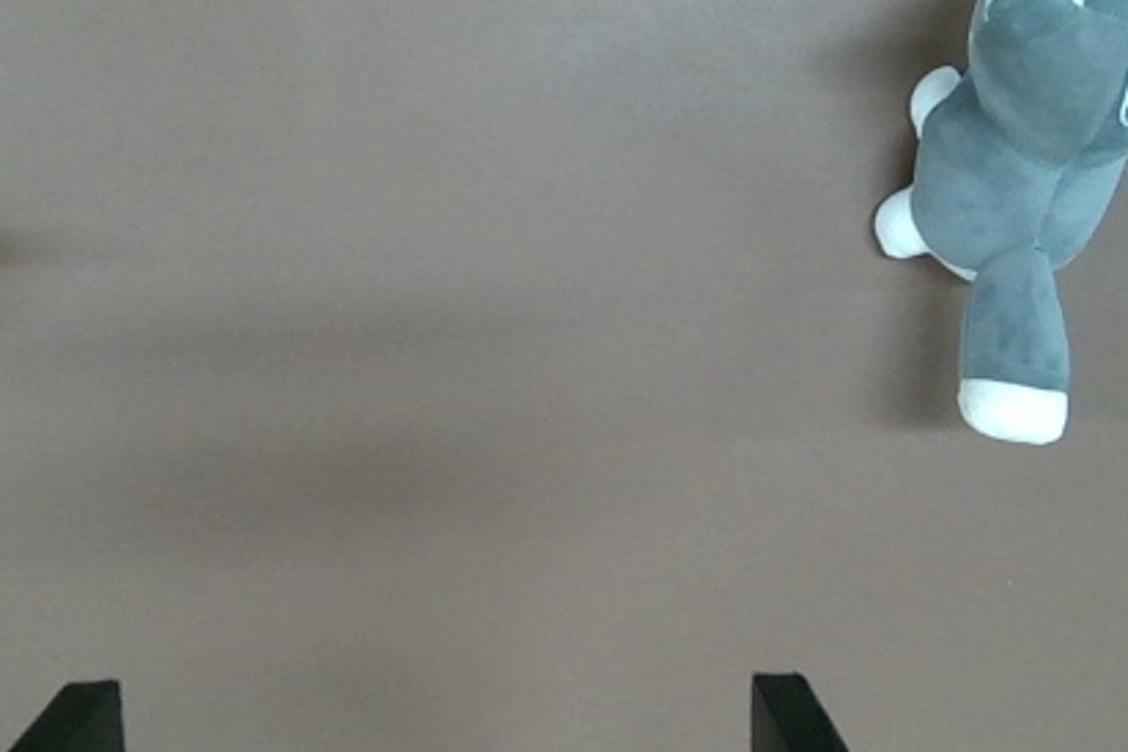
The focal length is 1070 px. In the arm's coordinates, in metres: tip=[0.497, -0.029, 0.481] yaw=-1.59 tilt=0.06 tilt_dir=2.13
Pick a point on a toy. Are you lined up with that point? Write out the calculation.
Toy: at (1110, 26)
Where the gripper would land: (520, 287)
Error right in the image ≈ 0.266 m
Error up in the image ≈ 0.132 m
Image right, in the arm's axes = (cos(yaw), sin(yaw)) = (cos(-1.59), sin(-1.59)) = (-0.019, -1.000)
Image up, in the arm's axes = (-sin(yaw), cos(yaw)) = (1.000, -0.019)
Move = error right * image right + error up * image up = 0.266 * (-0.019, -1.000) + 0.132 * (1.000, -0.019) = (0.127, -0.269) m
Goal = tip + move = (0.497, -0.029) + (0.127, -0.269) = (0.624, -0.298) m
Distance to move = sqrt(0.127^2 + (-0.269)^2) = 0.297 m
Lined up (within 0.02 m)? 0.297 >= 0.02, so no
